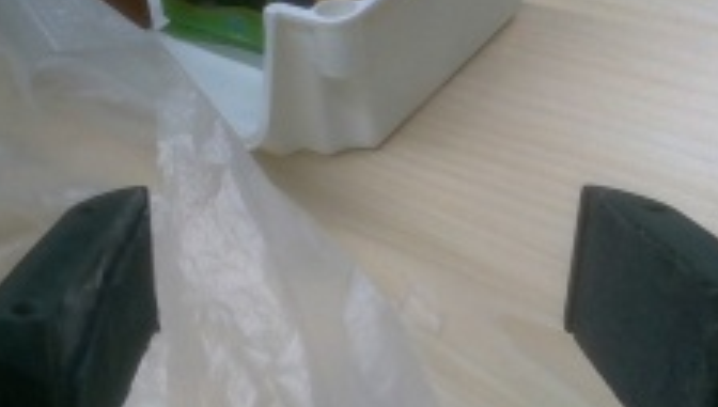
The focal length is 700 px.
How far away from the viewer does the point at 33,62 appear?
17.4cm

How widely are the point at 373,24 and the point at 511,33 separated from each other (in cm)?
14.1

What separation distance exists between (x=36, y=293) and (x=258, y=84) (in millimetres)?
307

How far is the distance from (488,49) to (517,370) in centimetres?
19.1

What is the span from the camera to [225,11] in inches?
14.75

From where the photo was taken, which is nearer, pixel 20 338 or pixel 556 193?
pixel 20 338

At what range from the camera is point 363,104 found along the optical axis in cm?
28.9

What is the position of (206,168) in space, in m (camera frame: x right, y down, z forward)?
(-0.032, -0.007, 0.144)

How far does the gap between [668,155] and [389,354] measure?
7.31 inches

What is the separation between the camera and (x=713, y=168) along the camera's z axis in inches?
11.57

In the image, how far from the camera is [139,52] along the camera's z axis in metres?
0.160

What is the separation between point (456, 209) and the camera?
0.287 meters

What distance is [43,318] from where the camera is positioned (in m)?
0.062

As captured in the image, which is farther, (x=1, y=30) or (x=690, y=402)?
(x=1, y=30)

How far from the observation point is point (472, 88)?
1.133 ft

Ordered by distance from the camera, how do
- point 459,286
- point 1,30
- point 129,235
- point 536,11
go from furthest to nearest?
point 536,11 → point 459,286 → point 1,30 → point 129,235

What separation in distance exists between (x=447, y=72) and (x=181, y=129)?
0.214m

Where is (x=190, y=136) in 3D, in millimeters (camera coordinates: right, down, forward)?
(-36, -14, 146)

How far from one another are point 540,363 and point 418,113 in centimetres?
14.0

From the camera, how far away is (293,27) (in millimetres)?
255

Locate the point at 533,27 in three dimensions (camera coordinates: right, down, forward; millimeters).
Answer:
(93, -95, 381)

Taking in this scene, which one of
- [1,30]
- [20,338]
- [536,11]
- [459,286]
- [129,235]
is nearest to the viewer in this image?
[20,338]

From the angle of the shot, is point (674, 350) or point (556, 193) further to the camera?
point (556, 193)
